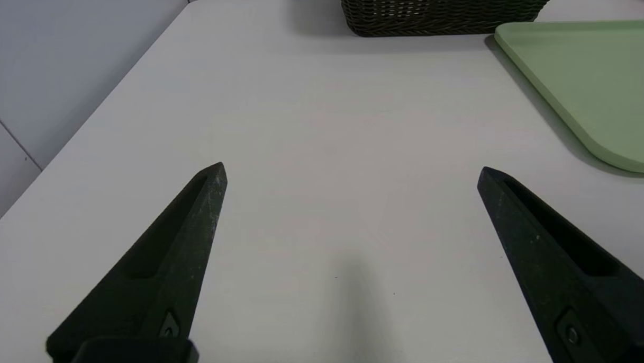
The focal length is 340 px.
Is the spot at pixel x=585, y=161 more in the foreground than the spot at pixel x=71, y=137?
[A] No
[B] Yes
B
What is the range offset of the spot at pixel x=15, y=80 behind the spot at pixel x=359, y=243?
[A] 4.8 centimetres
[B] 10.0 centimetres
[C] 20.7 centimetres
A
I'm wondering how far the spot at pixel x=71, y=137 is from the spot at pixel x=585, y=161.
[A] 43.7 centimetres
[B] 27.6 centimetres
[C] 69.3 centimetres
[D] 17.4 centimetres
A
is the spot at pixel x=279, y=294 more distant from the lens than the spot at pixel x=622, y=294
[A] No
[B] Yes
B
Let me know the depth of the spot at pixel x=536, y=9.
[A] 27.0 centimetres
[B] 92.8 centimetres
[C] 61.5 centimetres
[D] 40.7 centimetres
D
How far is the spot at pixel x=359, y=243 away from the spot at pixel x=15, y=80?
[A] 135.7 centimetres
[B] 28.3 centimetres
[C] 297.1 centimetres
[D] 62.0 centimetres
B
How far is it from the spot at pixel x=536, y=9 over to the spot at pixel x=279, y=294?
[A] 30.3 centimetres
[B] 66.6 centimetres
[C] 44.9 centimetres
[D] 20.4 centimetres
C
